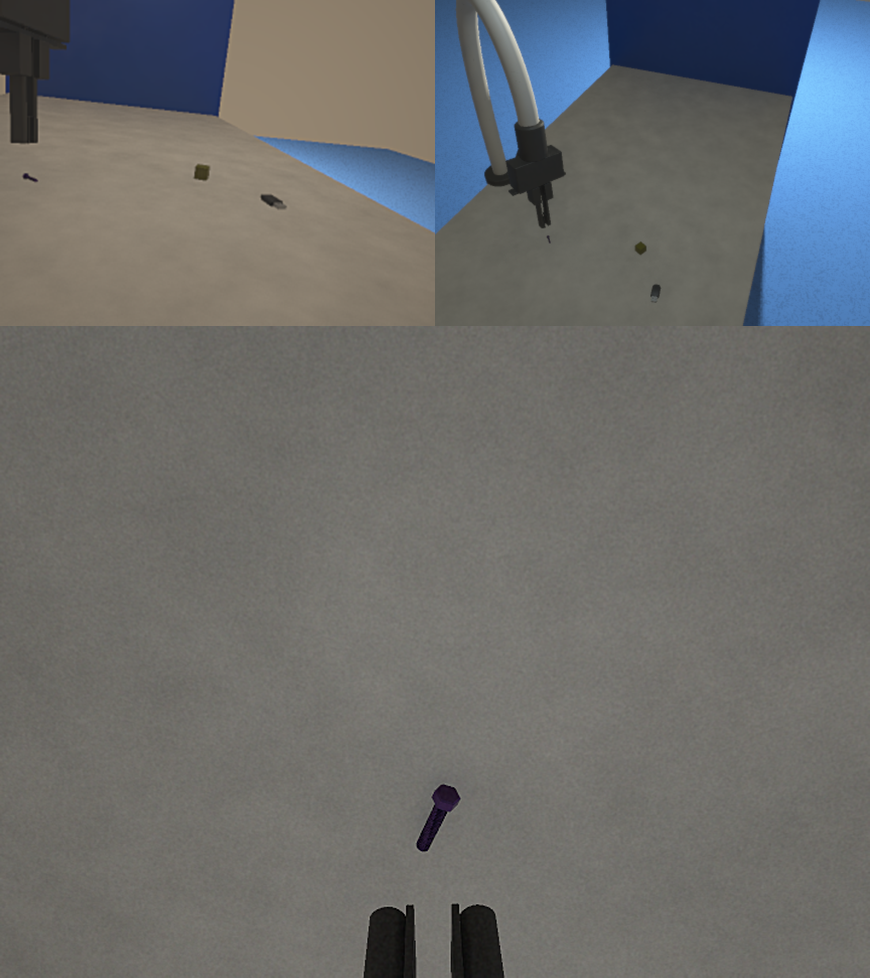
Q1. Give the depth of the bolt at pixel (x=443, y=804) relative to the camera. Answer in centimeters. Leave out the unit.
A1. 13.7

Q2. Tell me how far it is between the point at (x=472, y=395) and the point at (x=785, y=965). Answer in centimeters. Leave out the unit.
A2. 19.3

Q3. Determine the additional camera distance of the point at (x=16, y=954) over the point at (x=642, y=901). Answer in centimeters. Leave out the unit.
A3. 4.7

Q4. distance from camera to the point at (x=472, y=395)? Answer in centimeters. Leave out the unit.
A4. 9.5

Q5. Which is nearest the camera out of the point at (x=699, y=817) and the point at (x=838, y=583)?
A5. point at (x=838, y=583)

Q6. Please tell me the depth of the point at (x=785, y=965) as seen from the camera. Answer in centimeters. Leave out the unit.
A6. 17.0

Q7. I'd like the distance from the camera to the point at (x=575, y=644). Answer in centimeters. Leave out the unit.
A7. 11.8

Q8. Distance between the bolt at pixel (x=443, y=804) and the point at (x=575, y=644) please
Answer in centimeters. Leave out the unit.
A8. 5.3

